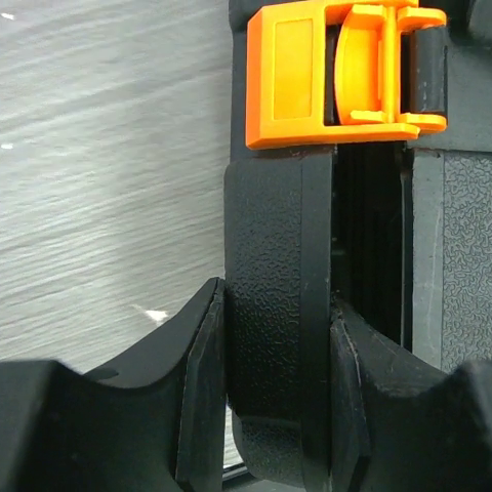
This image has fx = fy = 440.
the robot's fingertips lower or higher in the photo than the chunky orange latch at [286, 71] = lower
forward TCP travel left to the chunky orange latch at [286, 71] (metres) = 0.023
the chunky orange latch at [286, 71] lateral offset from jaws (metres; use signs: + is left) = -0.003
